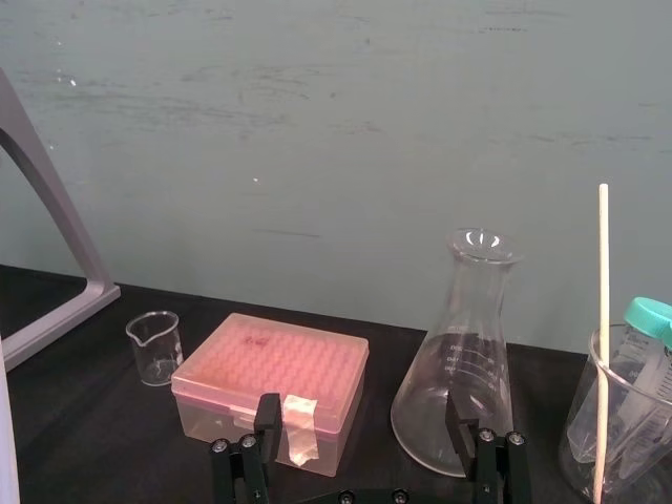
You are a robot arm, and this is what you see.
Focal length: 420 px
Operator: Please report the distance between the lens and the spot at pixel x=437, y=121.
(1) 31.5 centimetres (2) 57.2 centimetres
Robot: (2)
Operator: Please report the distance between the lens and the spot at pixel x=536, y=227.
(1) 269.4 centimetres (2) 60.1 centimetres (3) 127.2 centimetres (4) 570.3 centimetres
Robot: (2)
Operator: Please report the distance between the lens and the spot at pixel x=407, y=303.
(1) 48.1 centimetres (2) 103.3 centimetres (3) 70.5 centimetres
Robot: (3)
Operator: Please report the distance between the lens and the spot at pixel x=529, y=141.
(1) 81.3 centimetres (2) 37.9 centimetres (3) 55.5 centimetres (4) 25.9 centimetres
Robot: (3)
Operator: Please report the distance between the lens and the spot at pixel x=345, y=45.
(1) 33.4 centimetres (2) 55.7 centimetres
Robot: (2)
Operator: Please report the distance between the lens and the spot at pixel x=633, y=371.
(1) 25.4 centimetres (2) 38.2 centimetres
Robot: (1)
